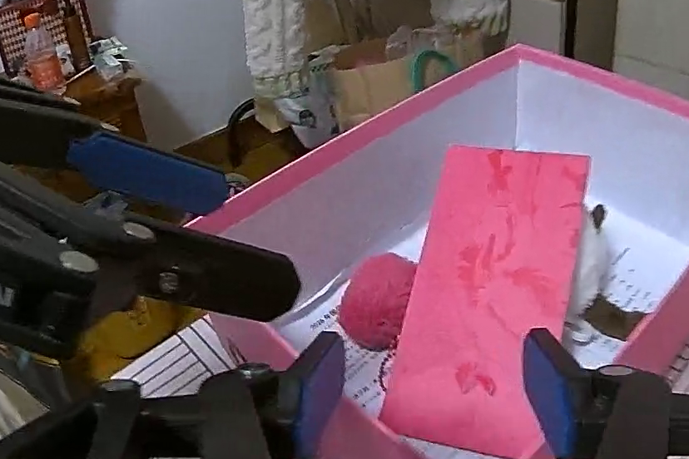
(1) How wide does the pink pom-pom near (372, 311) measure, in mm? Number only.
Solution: 38
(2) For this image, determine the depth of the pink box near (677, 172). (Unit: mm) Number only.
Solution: 400
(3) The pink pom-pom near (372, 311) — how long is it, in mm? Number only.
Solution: 59
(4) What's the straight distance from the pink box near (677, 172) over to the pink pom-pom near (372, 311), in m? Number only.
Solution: 0.223
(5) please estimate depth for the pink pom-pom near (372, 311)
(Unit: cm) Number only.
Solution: 35.7
